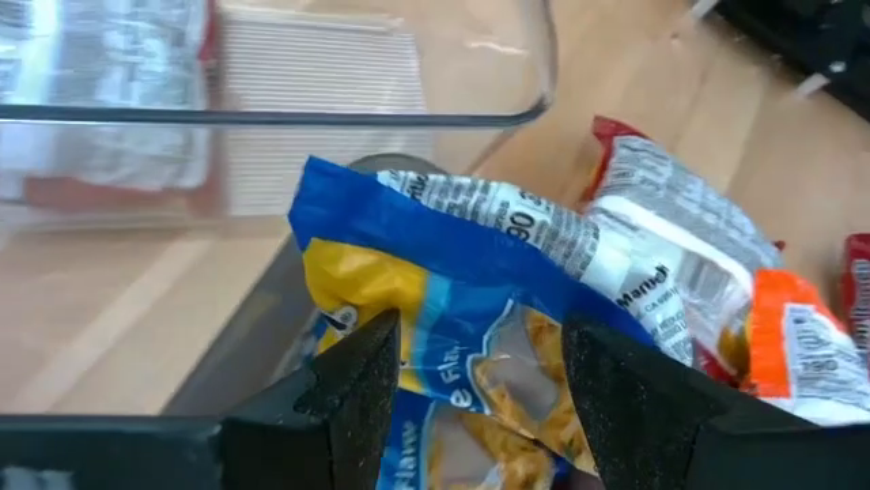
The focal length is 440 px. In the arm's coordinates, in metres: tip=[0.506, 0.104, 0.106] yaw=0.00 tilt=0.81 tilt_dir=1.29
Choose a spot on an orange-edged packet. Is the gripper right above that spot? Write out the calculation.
Orange-edged packet: at (808, 366)
Where the gripper would land: (398, 380)
Error right in the image ~ 0.169 m
Error up in the image ~ 0.002 m
Image right, in the arm's axes = (cos(yaw), sin(yaw)) = (cos(0.00), sin(0.00)) = (1.000, 0.000)
Image up, in the arm's axes = (-sin(yaw), cos(yaw)) = (0.000, 1.000)
Move = error right * image right + error up * image up = 0.169 * (1.000, 0.000) + 0.002 * (0.000, 1.000) = (0.169, 0.002) m
Target = tip + move = (0.506, 0.104) + (0.169, 0.002) = (0.675, 0.106) m
Distance to move = sqrt(0.169**2 + 0.002**2) = 0.169 m
Lined up (within 0.02 m)? 0.169 >= 0.02, so no
